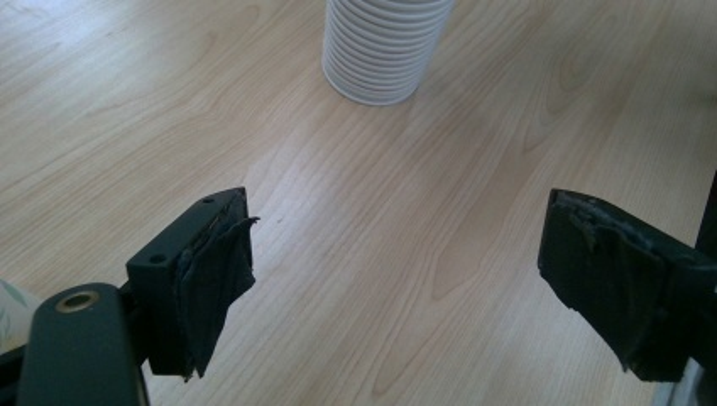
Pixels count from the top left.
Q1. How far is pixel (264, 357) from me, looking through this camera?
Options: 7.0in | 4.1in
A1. 7.0in

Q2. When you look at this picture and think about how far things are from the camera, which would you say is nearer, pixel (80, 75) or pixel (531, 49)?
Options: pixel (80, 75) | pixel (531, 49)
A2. pixel (80, 75)

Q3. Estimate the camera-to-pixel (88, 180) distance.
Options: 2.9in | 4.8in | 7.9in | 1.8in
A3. 7.9in

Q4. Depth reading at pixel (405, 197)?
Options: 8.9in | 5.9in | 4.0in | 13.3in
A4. 8.9in

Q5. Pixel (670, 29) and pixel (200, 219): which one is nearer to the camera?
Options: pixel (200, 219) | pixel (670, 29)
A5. pixel (200, 219)

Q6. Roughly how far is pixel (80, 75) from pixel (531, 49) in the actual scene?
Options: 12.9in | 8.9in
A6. 12.9in

